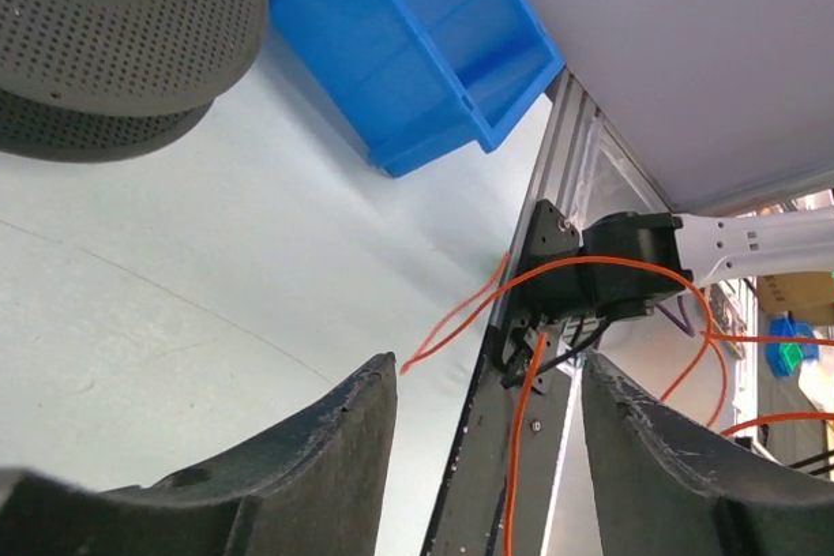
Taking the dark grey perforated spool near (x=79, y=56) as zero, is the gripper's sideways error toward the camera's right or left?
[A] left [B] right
[B]
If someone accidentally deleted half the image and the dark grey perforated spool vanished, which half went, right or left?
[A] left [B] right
[A]
